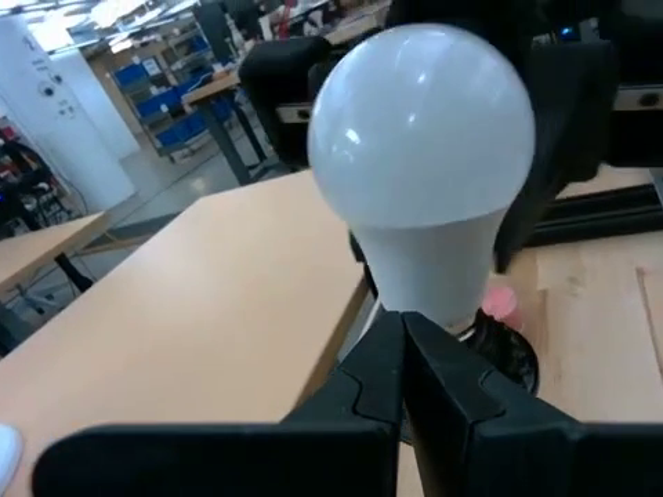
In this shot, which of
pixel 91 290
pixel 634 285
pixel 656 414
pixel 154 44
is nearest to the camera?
pixel 656 414

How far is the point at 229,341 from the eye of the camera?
0.598 metres

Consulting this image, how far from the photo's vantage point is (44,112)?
417.3 centimetres

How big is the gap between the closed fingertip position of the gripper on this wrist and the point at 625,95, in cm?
13.4

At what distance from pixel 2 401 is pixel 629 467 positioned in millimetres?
891

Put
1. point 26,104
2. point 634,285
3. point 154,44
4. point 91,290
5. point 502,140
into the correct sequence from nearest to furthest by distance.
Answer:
point 502,140, point 634,285, point 91,290, point 26,104, point 154,44

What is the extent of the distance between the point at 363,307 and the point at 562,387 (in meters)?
0.270

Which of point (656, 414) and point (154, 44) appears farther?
point (154, 44)

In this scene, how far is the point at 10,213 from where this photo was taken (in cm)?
216.7

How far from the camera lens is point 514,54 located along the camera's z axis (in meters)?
0.169

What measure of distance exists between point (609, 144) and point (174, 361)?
1.897 ft

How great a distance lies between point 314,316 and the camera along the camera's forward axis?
0.568 metres

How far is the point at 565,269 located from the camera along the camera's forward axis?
457 millimetres

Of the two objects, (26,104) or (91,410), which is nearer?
(91,410)

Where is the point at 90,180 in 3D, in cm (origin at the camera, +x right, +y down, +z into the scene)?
(-233.7, -66.4, 449.6)

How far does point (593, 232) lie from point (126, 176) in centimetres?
508.6

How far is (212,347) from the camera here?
0.605m

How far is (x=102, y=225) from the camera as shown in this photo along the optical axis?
56.40 inches

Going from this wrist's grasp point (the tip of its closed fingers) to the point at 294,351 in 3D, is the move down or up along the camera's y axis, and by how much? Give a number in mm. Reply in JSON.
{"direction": "down", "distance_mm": 99}

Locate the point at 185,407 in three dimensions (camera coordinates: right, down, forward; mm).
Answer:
(-165, 181, 516)

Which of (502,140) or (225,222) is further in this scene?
(225,222)

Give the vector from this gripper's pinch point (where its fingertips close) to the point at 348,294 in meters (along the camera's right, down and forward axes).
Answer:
(0.006, 0.040, 0.469)

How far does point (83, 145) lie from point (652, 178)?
16.244 feet

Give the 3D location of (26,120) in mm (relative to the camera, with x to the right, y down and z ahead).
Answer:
(-2609, -1097, 3996)

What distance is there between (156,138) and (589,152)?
232.76 inches

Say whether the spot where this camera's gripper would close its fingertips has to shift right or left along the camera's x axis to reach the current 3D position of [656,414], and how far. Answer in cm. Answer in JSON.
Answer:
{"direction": "right", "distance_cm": 21.1}

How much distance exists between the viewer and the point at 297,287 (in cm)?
64.9
